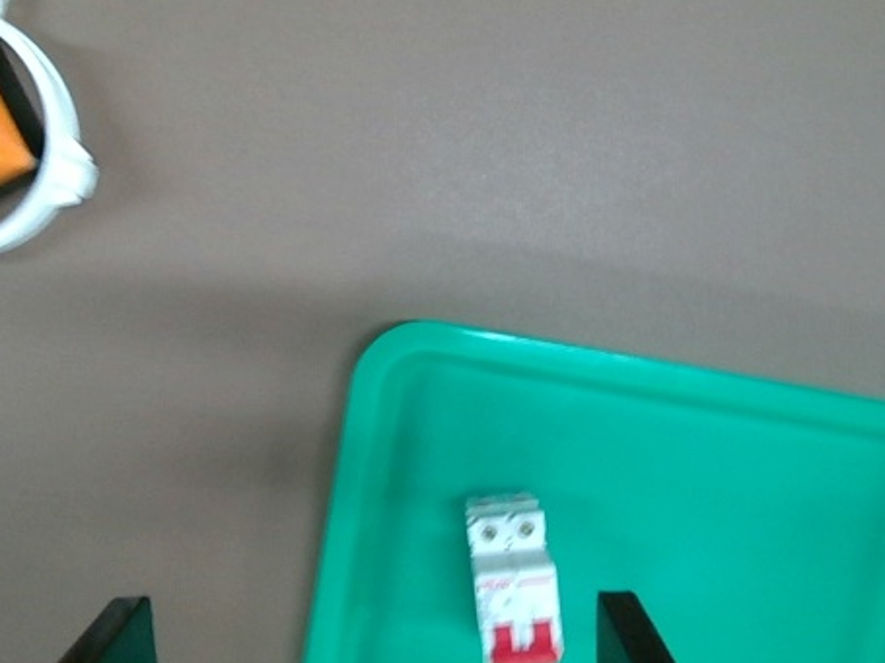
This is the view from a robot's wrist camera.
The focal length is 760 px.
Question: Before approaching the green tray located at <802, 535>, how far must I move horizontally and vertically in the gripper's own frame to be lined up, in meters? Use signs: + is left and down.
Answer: -0.212, 0.074

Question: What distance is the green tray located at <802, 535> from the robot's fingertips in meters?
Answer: 0.316

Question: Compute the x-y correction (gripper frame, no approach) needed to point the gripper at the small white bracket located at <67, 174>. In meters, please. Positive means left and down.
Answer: 0.160, -0.113

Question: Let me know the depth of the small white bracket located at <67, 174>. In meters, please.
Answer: 0.362

